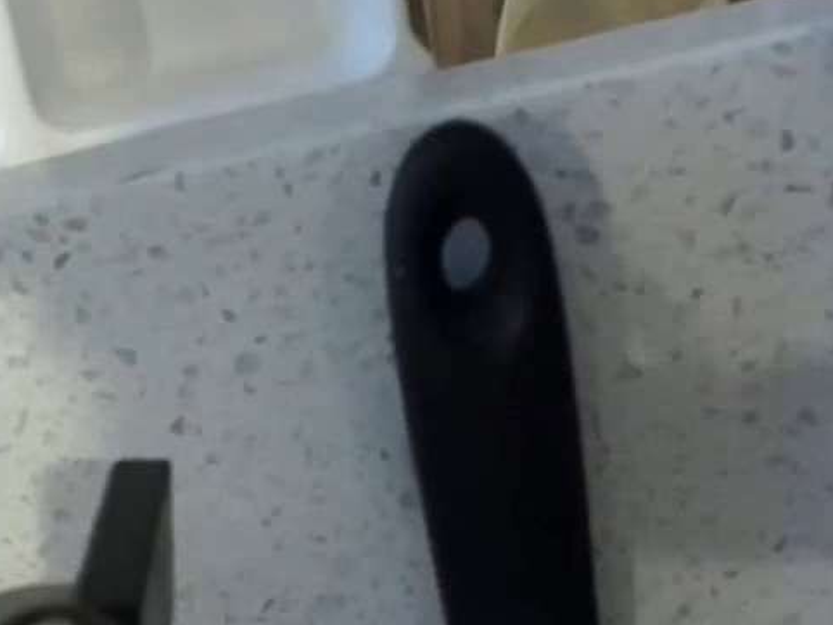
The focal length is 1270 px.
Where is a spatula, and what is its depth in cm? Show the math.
Pixel: (505, 486)
Opposite edges: (413, 463), (582, 436)
Size in pixels = √((582 − 413)² + (463 − 436)²) = 171 px
Physical size ≈ 2.7 cm
Distance from the camera = focal length × physical size / size in pixels = 1270 × 2.7 / 171 = 20.1 cm
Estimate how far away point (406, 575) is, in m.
0.23
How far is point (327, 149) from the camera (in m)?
0.20
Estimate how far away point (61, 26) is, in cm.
33.4
